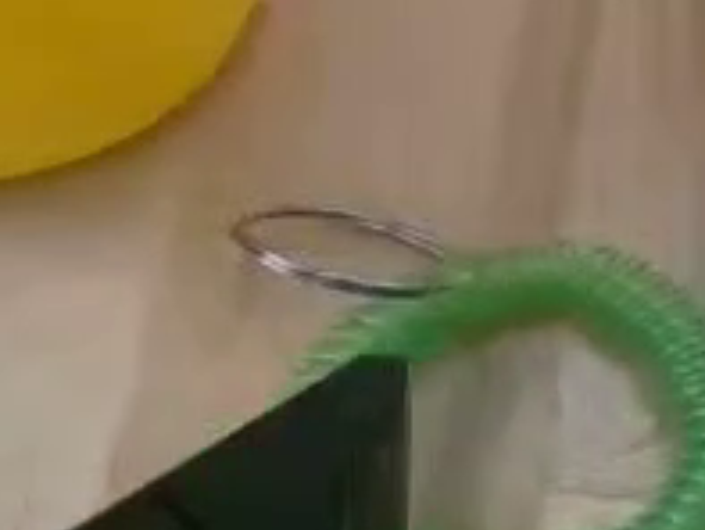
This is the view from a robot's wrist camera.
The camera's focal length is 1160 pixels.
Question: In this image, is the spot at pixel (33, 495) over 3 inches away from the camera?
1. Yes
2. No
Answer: 1

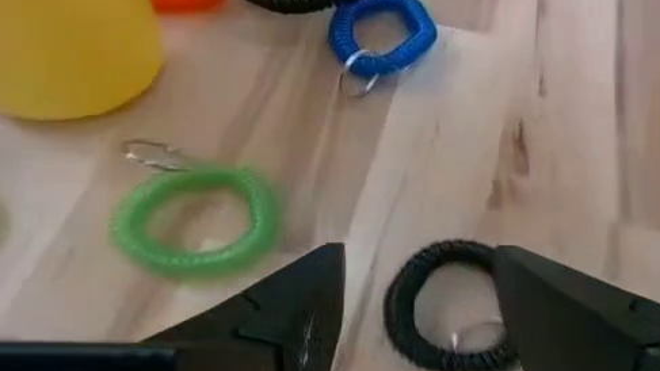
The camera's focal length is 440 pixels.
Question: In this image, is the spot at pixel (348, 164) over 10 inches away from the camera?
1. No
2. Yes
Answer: 1

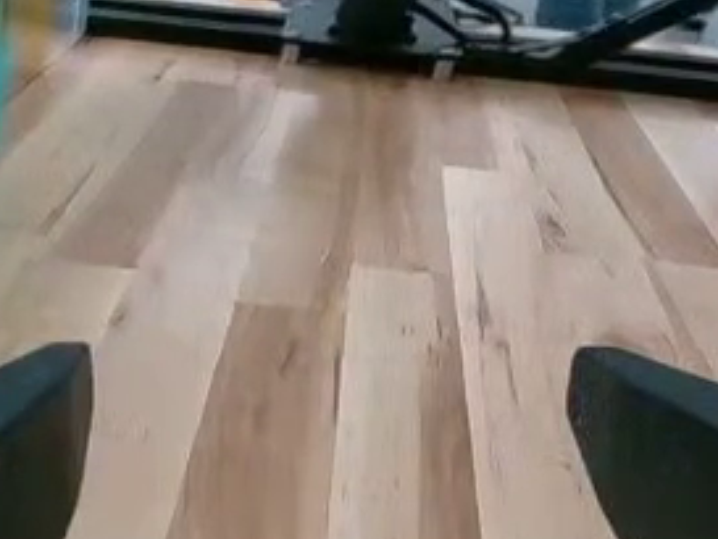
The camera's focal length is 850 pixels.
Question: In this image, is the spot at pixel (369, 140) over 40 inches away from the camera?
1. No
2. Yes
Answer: 1

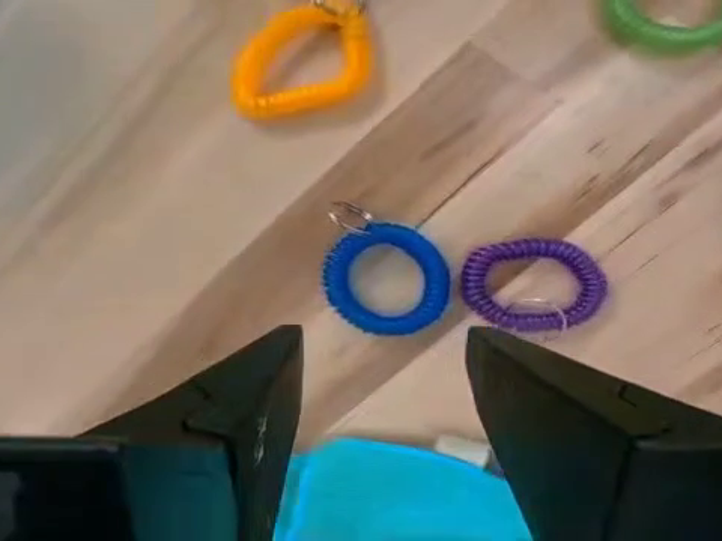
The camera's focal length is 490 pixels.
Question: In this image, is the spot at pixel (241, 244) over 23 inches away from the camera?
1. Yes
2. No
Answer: 2

